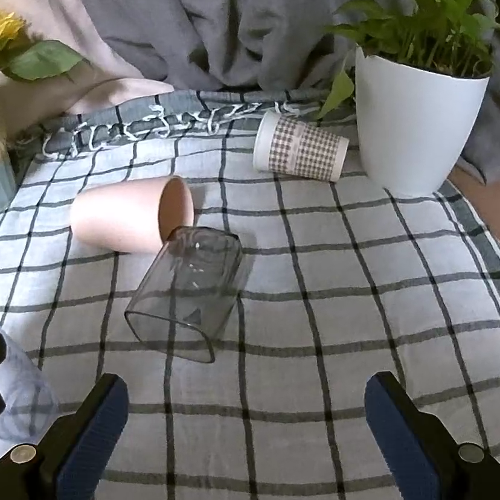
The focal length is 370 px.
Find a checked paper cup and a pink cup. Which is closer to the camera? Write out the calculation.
Checked paper cup: pixel (301, 147), depth: about 36.2 cm
Pink cup: pixel (131, 217), depth: about 30.2 cm
Depths: 30.2 < 36.2
Closer to the camera: pink cup
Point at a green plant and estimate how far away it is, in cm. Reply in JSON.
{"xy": [415, 124], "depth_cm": 30.0}
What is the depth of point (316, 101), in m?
0.465
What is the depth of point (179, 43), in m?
0.402
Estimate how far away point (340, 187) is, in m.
0.389
